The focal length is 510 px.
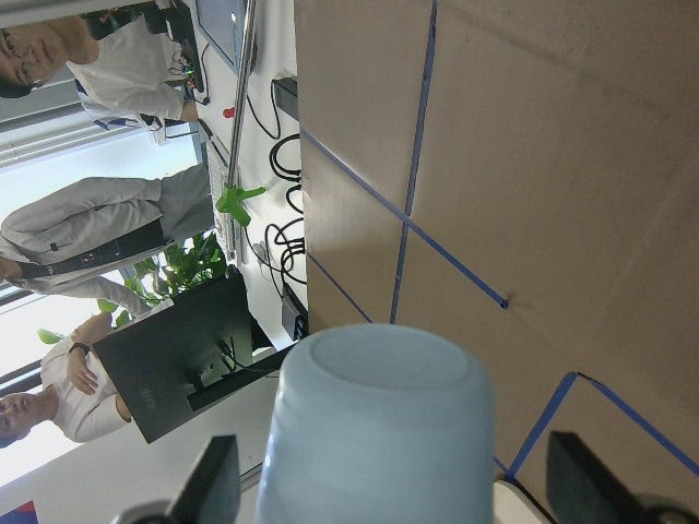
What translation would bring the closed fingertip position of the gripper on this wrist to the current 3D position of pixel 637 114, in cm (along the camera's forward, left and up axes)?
(16.1, -16.9, 15.2)

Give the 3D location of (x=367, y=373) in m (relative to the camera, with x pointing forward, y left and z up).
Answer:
(0.134, -0.004, -0.029)

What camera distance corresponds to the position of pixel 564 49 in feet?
1.133

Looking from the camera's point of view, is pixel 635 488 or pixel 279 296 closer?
pixel 635 488

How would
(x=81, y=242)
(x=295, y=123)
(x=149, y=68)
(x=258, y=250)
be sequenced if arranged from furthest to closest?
1. (x=81, y=242)
2. (x=149, y=68)
3. (x=258, y=250)
4. (x=295, y=123)

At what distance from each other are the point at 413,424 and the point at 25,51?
1486mm

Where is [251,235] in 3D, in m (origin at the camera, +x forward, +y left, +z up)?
(1.342, 0.264, 0.071)

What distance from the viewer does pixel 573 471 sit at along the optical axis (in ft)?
0.415

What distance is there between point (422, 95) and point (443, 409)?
0.410 meters

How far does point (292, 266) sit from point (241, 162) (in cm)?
29.2

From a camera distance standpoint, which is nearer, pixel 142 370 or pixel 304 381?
pixel 304 381

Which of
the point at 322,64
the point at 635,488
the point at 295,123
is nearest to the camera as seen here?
the point at 635,488

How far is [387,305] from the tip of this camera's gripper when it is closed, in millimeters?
553

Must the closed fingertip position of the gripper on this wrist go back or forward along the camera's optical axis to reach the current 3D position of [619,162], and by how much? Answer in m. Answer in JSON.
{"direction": "forward", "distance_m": 0.185}

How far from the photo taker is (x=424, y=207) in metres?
0.550

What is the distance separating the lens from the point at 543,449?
54.6cm

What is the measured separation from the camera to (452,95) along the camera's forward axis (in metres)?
0.449

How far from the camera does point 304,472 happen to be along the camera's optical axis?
127 mm

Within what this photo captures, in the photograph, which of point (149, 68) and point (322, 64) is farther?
point (149, 68)

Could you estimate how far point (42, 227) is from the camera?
1.770 m

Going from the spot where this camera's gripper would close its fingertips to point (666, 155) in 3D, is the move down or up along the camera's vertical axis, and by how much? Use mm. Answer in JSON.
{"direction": "up", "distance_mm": 124}

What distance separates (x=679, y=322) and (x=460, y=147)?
0.742 ft

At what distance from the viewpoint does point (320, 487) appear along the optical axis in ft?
0.408

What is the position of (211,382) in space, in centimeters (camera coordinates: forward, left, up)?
(124.3, 34.4, -29.5)

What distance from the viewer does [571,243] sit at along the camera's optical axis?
0.405 meters

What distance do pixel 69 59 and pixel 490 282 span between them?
1348 millimetres

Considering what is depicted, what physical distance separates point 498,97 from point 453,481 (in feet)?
1.153
